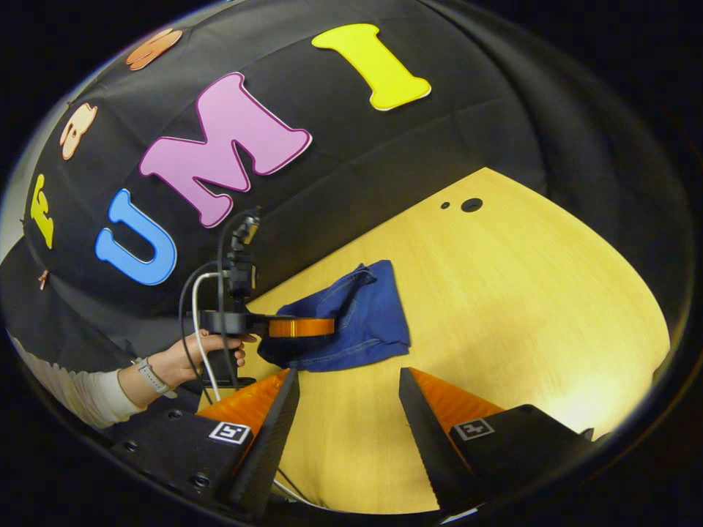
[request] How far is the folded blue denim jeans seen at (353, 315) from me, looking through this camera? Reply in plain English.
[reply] 44.8 cm.
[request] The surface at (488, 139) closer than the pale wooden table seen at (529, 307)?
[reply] no
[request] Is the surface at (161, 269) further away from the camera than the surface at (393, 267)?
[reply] yes
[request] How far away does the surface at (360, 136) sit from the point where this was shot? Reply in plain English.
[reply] About 46.9 cm.
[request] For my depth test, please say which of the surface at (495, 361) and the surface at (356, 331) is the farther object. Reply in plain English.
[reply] The surface at (356, 331) is the more distant one.
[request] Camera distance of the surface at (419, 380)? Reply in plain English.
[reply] Estimated at 12.3 cm.
